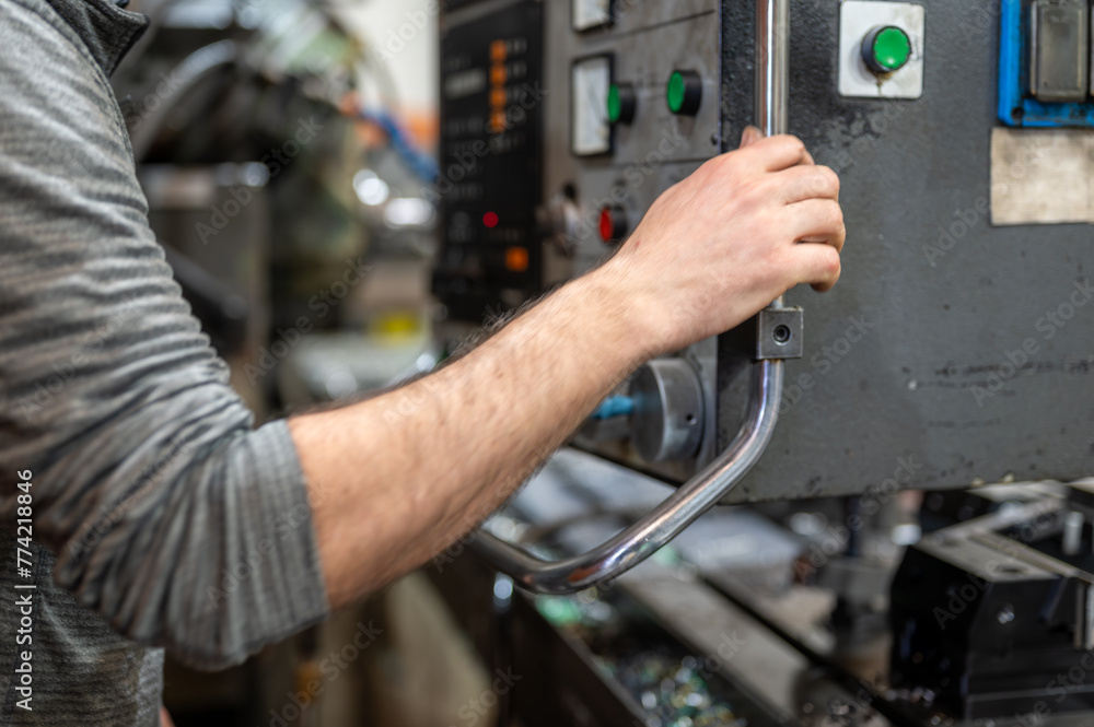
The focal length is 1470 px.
- The knob located at x=666, y=410, length end to end? [centimetres]
- 6.9 centimeters
- The metal bracket located at x=770, y=335, length end to end? [centimetres]
- 4.8 centimeters
- How wide does the metal bracket located at x=770, y=335 measure? [centimetres]
- 3.3 centimeters
- 4 centimeters: is the curved metal lever located at x=660, y=516 wider than that?
- no
